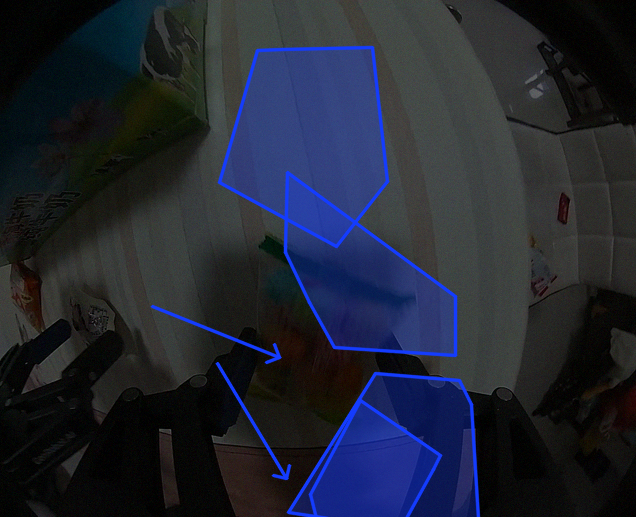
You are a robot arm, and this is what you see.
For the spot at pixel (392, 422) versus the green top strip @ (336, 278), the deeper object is the spot at pixel (392, 422).
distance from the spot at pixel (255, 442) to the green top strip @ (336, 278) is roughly 6 inches
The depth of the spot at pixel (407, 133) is 5 inches.
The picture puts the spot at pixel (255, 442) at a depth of 6 inches.
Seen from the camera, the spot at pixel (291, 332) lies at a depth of 4 inches.
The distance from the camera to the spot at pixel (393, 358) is 4 inches.
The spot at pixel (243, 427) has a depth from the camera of 6 inches.
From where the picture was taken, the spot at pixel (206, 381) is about 3 inches away.
